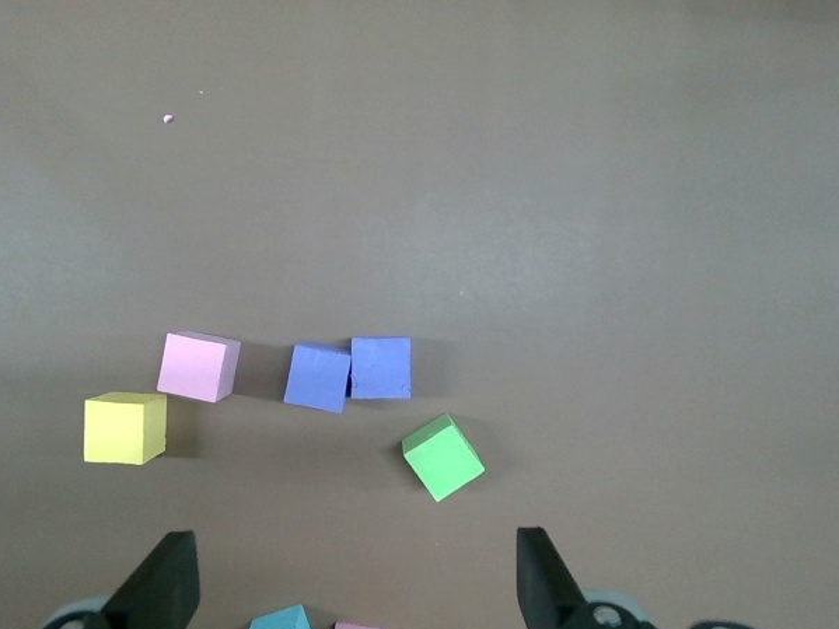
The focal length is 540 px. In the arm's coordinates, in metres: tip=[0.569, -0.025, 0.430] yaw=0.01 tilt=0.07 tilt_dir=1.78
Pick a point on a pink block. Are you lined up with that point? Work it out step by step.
Pink block: at (199, 363)
Going straight down, the gripper lands at: (385, 379)
Offset right in the picture: about -0.182 m
Offset up in the picture: about 0.018 m
Picture right, in the arm's axes = (cos(yaw), sin(yaw)) = (cos(0.01), sin(0.01)) = (1.000, 0.010)
Picture up, in the arm's axes = (-sin(yaw), cos(yaw)) = (-0.010, 1.000)
Move = offset right * picture right + offset up * picture up = -0.182 * (1.000, 0.010) + 0.018 * (-0.010, 1.000) = (-0.182, 0.016) m
Target = tip + move = (0.569, -0.025) + (-0.182, 0.016) = (0.387, -0.009) m
Distance to move = sqrt((-0.182)^2 + 0.016^2) = 0.183 m
Lined up (within 0.02 m)? 0.183 >= 0.02, so no
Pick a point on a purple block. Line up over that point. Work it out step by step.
Purple block: at (321, 367)
Going straight down, the gripper lands at: (385, 379)
Offset right in the picture: about -0.063 m
Offset up in the picture: about 0.013 m
Picture right, in the arm's axes = (cos(yaw), sin(yaw)) = (cos(0.01), sin(0.01)) = (1.000, 0.010)
Picture up, in the arm's axes = (-sin(yaw), cos(yaw)) = (-0.010, 1.000)
Move = offset right * picture right + offset up * picture up = -0.063 * (1.000, 0.010) + 0.013 * (-0.010, 1.000) = (-0.063, 0.012) m
Target = tip + move = (0.569, -0.025) + (-0.063, 0.012) = (0.506, -0.013) m
Distance to move = sqrt((-0.063)^2 + 0.012^2) = 0.064 m
Lined up already (within 0.02 m)? 0.064 >= 0.02, so no
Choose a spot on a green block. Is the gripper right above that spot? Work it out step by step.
Green block: at (439, 454)
Going straight down, the gripper lands at: (385, 379)
Offset right in the picture: about 0.053 m
Offset up in the picture: about -0.077 m
Picture right, in the arm's axes = (cos(yaw), sin(yaw)) = (cos(0.01), sin(0.01)) = (1.000, 0.010)
Picture up, in the arm's axes = (-sin(yaw), cos(yaw)) = (-0.010, 1.000)
Move = offset right * picture right + offset up * picture up = 0.053 * (1.000, 0.010) + (-0.077) * (-0.010, 1.000) = (0.054, -0.076) m
Target = tip + move = (0.569, -0.025) + (0.054, -0.076) = (0.623, -0.101) m
Distance to move = sqrt(0.054^2 + (-0.076)^2) = 0.093 m
Lined up (within 0.02 m)? 0.093 >= 0.02, so no
